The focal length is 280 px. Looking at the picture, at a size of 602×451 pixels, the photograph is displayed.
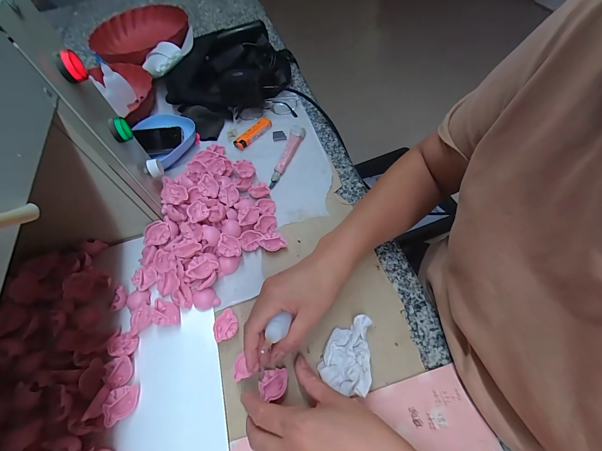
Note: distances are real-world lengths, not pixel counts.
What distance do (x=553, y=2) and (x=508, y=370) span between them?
2.673 m

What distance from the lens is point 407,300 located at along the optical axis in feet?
1.144

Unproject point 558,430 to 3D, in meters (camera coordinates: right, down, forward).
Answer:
(0.177, 0.141, 0.196)

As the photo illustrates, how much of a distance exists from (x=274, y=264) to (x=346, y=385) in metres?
0.172

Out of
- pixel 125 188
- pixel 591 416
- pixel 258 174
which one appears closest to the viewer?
pixel 591 416

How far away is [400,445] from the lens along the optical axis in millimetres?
225

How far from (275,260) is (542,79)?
32.2 cm

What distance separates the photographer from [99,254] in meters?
0.407

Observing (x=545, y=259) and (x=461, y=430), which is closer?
(x=545, y=259)

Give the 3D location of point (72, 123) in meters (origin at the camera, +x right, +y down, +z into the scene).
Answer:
(-0.223, -0.099, 0.278)

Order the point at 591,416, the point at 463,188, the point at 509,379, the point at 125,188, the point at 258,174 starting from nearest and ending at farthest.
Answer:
the point at 591,416 → the point at 509,379 → the point at 463,188 → the point at 125,188 → the point at 258,174

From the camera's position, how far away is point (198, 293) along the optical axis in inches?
14.02

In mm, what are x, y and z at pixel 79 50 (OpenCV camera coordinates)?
(-666, -527, 858)

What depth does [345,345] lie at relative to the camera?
320 mm

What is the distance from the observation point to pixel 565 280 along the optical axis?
0.198 m

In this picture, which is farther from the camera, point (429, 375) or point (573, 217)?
point (429, 375)

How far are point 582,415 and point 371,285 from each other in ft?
0.674

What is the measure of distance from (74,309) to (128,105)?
46.5 centimetres

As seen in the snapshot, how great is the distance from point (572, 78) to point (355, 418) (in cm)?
29.5

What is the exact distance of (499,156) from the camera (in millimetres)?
235

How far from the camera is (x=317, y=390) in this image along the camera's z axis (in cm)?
27.4

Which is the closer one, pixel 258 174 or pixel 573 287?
pixel 573 287

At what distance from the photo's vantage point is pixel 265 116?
1.828 ft
